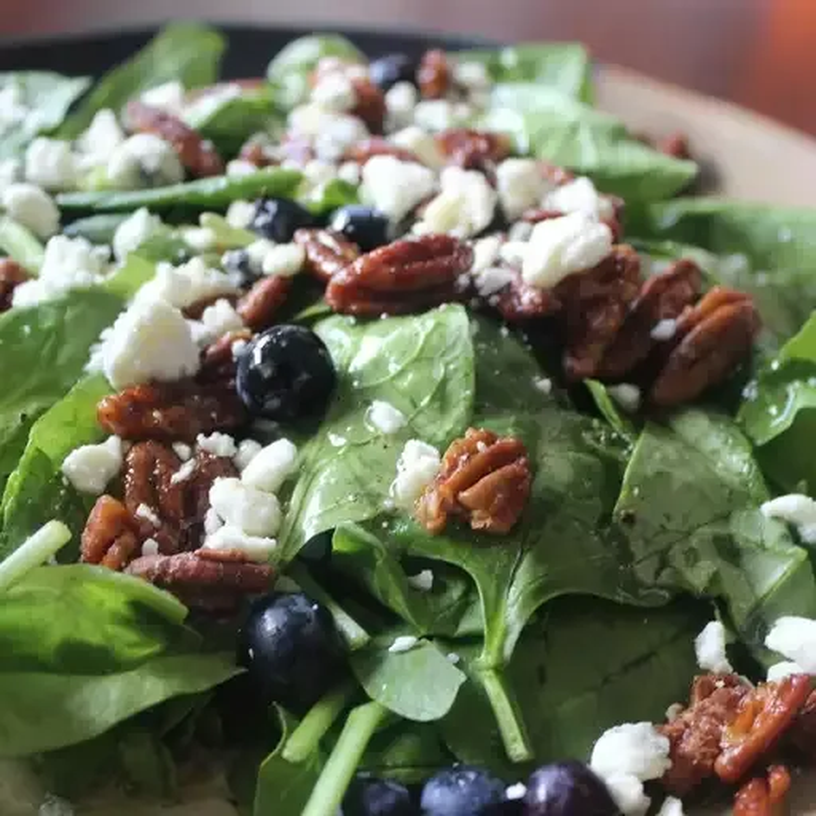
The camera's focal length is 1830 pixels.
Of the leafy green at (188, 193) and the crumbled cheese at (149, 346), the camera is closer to the crumbled cheese.
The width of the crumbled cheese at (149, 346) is 1.4 cm.
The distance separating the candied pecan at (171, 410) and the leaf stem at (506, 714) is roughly 6.7 cm.
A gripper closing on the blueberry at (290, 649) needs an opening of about 1.5 cm.
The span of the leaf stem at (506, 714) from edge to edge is 0.3 cm.
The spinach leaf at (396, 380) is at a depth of 26.3 cm.
